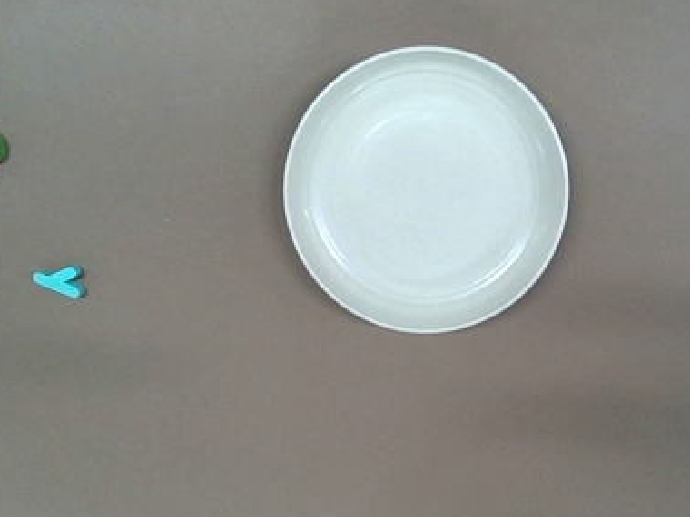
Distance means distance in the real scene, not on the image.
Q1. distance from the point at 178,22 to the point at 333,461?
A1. The distance of the point at 178,22 from the point at 333,461 is about 34.6 centimetres.

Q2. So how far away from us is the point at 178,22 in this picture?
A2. The estimated depth of the point at 178,22 from the camera is 50.8 centimetres.

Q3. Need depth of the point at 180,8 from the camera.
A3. In this image, the depth of the point at 180,8 is roughly 50.6 centimetres.

